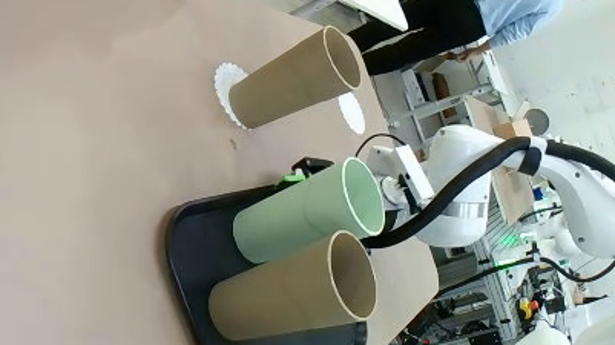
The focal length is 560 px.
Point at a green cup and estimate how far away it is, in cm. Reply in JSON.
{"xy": [338, 198], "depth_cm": 55.6}
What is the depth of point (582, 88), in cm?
517.4
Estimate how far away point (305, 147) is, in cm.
83.4
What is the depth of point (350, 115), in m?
1.018
